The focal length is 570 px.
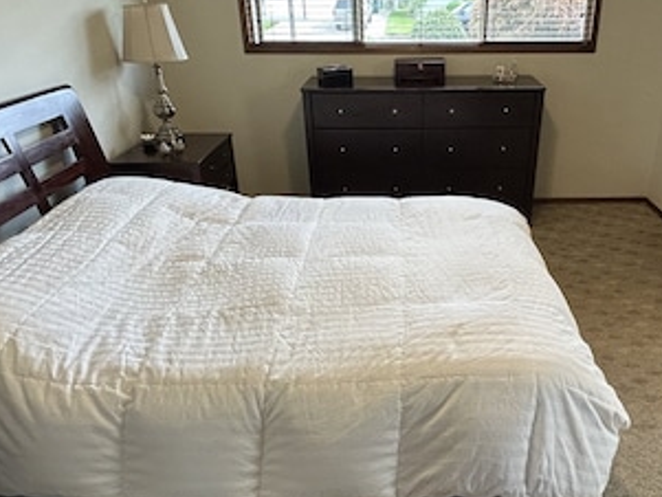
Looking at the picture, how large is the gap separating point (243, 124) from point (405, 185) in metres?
1.30

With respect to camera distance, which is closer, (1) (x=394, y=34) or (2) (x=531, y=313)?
(2) (x=531, y=313)

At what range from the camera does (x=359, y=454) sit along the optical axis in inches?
58.2

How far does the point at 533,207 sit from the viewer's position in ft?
13.7

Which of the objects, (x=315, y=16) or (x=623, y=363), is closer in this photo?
(x=623, y=363)

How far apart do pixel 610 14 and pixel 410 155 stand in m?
1.70

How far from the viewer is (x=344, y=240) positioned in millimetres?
2187

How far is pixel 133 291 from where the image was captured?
6.41 ft

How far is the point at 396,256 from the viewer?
80.1 inches

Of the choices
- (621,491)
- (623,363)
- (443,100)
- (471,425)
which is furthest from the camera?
(443,100)

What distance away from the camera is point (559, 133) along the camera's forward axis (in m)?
4.04

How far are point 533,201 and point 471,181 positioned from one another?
661mm

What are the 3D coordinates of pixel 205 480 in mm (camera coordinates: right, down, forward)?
(-312, 612, 1541)

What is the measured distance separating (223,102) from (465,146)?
5.82ft

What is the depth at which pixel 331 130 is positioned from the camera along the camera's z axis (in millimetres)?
3781

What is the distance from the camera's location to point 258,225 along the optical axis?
2.40 metres

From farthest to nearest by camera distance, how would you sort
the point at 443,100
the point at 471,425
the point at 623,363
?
the point at 443,100 → the point at 623,363 → the point at 471,425

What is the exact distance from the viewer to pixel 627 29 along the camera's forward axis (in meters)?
3.73

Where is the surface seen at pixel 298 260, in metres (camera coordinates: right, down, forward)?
(-0.10, 0.05, 2.07)

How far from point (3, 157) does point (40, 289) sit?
95 centimetres

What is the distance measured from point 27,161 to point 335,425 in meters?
1.87

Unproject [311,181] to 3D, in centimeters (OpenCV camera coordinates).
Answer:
(-10, -46, 400)
